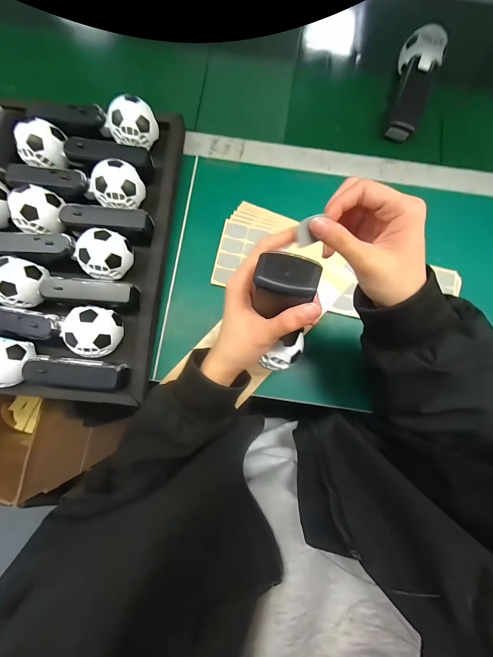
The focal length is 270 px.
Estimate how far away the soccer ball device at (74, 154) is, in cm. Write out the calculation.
Opposite edges: (12, 131), (153, 170)
Real span ≈ 19.7 cm
Span in pixels = √((153 − 12)² + (170 − 131)²) = 146 px
Depth = focal length × real span ÷ span in pixels = 270 × 19.7 ÷ 146 = 36.4 cm
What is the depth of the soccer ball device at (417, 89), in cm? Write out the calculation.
Opposite edges: (434, 23), (389, 140)
Real span ≈ 19.2 cm
Span in pixels = √((434 − 389)² + (140 − 23)²) = 125 px
Depth = focal length × real span ÷ span in pixels = 270 × 19.2 ÷ 125 = 41.5 cm
